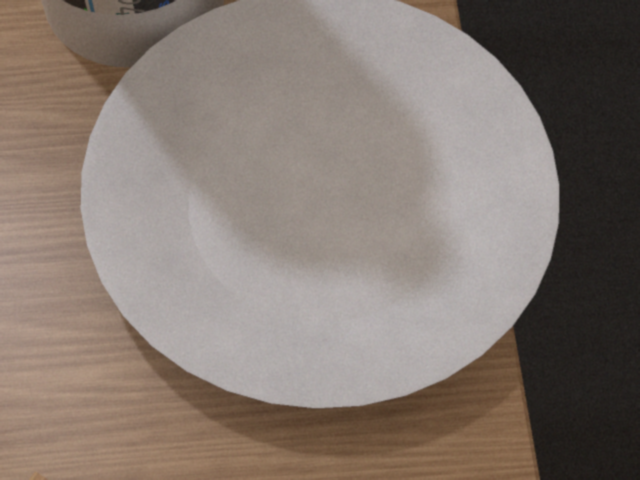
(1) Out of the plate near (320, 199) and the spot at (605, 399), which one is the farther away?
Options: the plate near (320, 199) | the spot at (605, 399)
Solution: the spot at (605, 399)
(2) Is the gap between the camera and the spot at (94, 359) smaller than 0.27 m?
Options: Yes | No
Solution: No
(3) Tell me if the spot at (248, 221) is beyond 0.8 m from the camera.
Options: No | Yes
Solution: No
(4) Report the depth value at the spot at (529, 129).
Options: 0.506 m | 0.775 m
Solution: 0.506 m
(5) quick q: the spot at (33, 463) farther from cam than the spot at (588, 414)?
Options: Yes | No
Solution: No
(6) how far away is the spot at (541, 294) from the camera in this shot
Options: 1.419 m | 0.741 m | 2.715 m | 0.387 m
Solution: 1.419 m
